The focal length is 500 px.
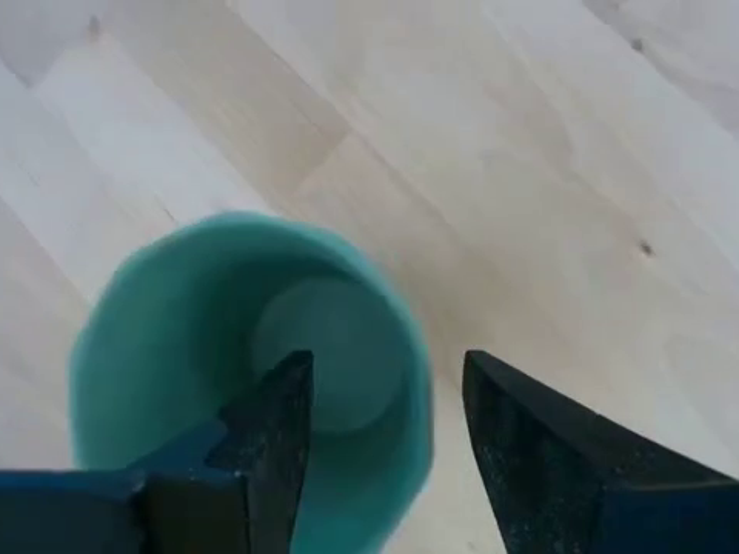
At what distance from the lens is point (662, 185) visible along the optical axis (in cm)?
19.2

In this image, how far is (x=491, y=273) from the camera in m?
0.20

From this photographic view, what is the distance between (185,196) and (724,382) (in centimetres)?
22.6

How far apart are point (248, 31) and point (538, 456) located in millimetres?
207

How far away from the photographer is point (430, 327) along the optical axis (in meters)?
0.20

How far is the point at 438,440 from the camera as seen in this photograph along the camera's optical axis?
202mm

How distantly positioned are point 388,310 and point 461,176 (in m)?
0.06

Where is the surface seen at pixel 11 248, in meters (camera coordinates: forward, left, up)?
(0.228, 0.172, 0.014)

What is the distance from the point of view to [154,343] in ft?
0.48

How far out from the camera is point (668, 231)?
0.628 feet

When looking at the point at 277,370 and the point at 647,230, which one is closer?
the point at 277,370

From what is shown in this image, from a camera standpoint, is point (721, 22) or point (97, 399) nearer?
point (97, 399)

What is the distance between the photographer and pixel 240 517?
56 millimetres

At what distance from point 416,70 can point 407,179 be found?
44 millimetres

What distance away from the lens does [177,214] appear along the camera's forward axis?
8.53 inches

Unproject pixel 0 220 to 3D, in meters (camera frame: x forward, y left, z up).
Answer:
(0.229, 0.178, 0.027)

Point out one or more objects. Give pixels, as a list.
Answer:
- mug [256, 370]

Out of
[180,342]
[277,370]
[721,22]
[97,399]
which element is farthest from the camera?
[721,22]
